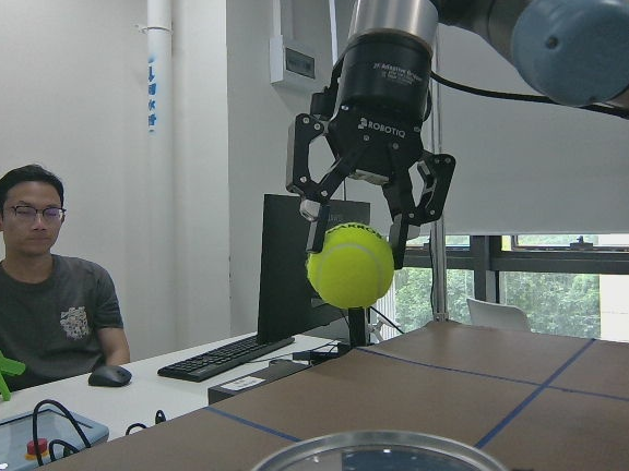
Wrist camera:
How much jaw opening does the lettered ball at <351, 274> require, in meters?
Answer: About 0.059 meters.
